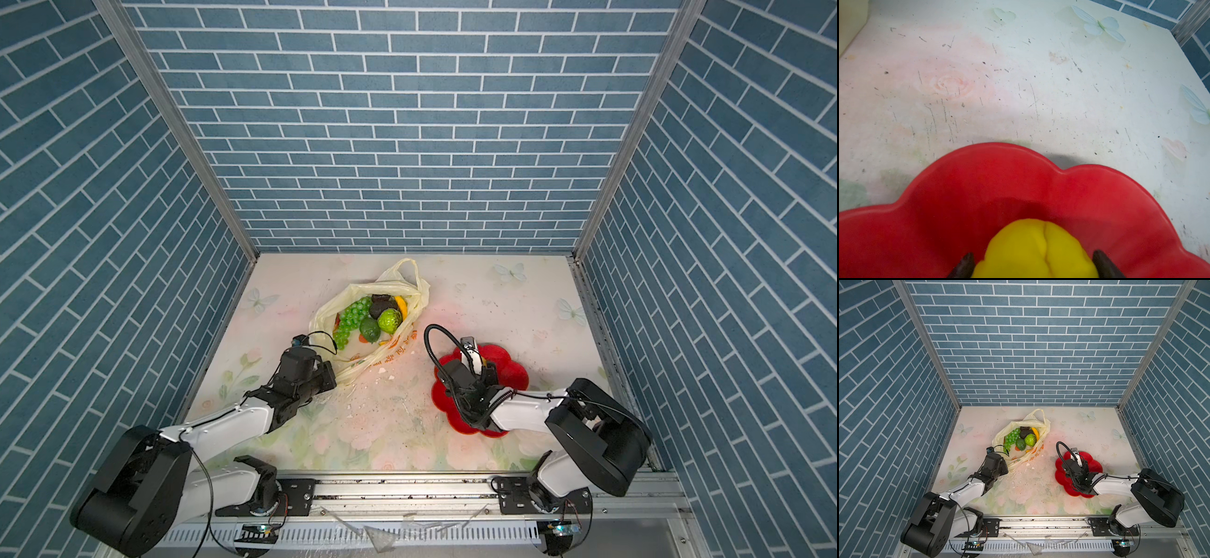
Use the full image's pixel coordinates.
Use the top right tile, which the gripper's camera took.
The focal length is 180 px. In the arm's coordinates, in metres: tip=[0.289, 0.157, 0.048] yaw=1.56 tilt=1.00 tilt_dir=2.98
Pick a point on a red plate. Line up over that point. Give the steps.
Red plate: pixel (884, 239)
Spot straight below the gripper: (1029, 259)
Error right in the picture ≈ -0.069 m
Error up in the picture ≈ 0.007 m
Picture right, in the arm's axes = (cos(yaw), sin(yaw)) = (cos(1.56), sin(1.56)) = (0.011, 1.000)
Picture up, in the arm's axes = (-sin(yaw), cos(yaw)) = (-1.000, 0.011)
Move = error right * picture right + error up * picture up = -0.069 * (0.011, 1.000) + 0.007 * (-1.000, 0.011) = (-0.008, -0.069) m
New position = tip + move = (0.289, 0.157) + (-0.008, -0.069) = (0.281, 0.088) m
Distance to move = sqrt((-0.008)^2 + (-0.069)^2) = 0.069 m
Lined up before the move (within 0.02 m)? 0.069 >= 0.02, so no
